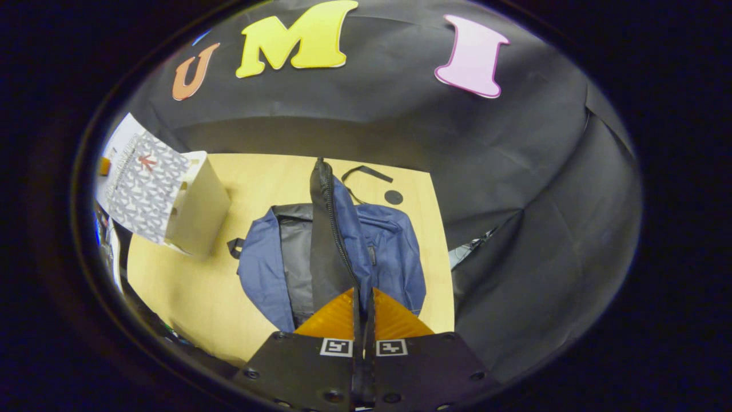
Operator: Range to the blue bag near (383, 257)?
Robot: 37.1 cm.
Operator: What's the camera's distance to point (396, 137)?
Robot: 48.3 cm.
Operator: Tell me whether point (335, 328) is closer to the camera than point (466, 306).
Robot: Yes.
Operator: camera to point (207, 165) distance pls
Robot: 31.6 cm.
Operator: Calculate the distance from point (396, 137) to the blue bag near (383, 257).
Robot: 37.8 cm.
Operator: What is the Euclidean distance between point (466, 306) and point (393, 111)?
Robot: 102.6 cm.
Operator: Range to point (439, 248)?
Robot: 47.3 cm.
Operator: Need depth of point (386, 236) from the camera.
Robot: 40.2 cm.
